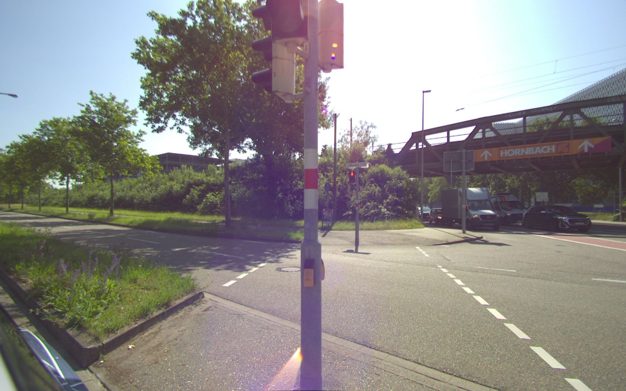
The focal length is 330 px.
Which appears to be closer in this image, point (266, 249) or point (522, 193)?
point (266, 249)

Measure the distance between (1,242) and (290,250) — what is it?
9428 mm

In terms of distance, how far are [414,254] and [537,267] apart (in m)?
3.78

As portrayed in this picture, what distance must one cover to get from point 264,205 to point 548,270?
89.5ft

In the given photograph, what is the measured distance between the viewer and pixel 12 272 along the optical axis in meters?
6.19

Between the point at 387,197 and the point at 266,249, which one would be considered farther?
the point at 387,197

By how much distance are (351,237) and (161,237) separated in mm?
10896

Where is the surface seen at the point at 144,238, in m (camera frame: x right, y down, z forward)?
(-8.74, 2.29, 17.39)

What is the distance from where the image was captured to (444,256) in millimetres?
11610

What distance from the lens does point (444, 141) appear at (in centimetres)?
2958

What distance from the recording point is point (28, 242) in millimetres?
10759

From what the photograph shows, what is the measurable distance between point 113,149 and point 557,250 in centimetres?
3124

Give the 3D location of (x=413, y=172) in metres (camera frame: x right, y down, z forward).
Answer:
(10.21, -2.02, 31.53)

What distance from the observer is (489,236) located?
2098 centimetres

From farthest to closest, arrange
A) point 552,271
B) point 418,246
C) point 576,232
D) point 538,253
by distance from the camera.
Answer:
point 576,232 → point 418,246 → point 538,253 → point 552,271

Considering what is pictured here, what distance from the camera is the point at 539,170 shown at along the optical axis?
30.1m

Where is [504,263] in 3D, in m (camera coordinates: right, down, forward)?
(6.00, 2.06, 9.94)

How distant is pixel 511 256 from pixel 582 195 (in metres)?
56.0

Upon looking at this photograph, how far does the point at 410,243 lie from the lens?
1495 centimetres

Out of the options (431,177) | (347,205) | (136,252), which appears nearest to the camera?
(136,252)

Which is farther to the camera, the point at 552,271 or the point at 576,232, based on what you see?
the point at 576,232

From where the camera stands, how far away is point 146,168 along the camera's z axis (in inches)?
1186

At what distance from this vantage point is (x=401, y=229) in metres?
20.1
